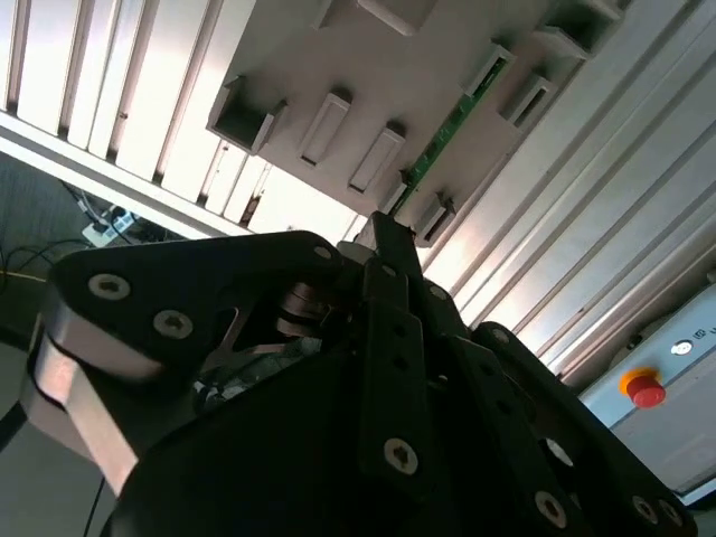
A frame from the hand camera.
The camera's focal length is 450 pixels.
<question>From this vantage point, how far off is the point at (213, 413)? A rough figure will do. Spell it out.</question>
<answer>sixty-eight millimetres</answer>
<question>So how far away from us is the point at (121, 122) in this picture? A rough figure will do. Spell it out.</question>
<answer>three hundred fifty-three millimetres</answer>
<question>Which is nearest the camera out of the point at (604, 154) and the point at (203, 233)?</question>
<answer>the point at (604, 154)</answer>
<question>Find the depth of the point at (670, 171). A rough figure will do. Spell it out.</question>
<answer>three hundred forty-seven millimetres</answer>
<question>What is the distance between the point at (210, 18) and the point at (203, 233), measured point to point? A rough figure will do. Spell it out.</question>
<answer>one hundred seventy-three millimetres</answer>
